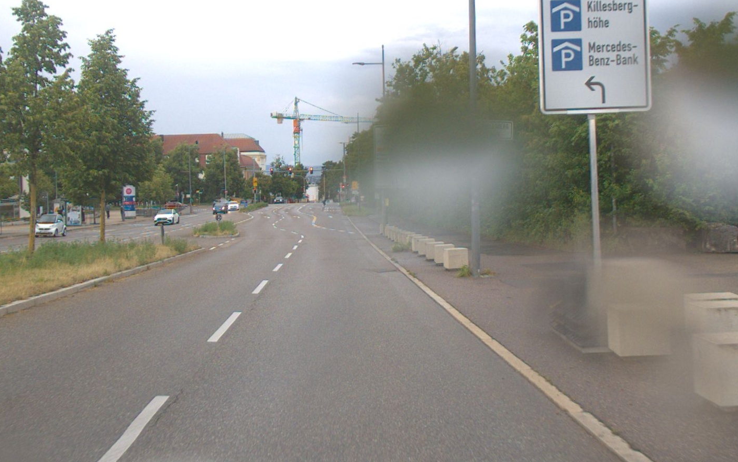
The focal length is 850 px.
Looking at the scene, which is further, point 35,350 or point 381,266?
point 381,266

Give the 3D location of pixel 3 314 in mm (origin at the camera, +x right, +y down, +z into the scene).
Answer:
(-5216, 1143, 11981)

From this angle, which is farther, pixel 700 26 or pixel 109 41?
pixel 109 41

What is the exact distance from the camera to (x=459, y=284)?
1720 centimetres

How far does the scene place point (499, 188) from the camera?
110 feet

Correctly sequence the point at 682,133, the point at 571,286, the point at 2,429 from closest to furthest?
the point at 2,429 → the point at 571,286 → the point at 682,133

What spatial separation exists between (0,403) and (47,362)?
1883mm

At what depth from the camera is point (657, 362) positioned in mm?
8435

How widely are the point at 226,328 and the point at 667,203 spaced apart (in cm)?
1523

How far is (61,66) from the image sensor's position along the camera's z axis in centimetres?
2190

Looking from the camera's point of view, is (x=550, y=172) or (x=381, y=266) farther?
(x=550, y=172)

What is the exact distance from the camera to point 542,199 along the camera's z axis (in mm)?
28965

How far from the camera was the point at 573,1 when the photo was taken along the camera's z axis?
31.9 feet

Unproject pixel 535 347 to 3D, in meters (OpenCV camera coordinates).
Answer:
(1.89, 1.26, 9.71)

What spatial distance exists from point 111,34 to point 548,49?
2242 cm

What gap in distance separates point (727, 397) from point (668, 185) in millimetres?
17984

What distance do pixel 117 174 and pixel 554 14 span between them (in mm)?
22025

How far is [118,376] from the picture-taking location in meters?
7.99

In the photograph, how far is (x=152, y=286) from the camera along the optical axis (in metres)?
17.2

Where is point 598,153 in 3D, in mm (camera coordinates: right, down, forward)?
(6519, -2103, 24192)

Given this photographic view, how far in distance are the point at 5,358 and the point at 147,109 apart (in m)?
21.0

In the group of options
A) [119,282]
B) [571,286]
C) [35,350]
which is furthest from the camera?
[119,282]

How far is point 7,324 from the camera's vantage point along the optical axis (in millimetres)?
11401
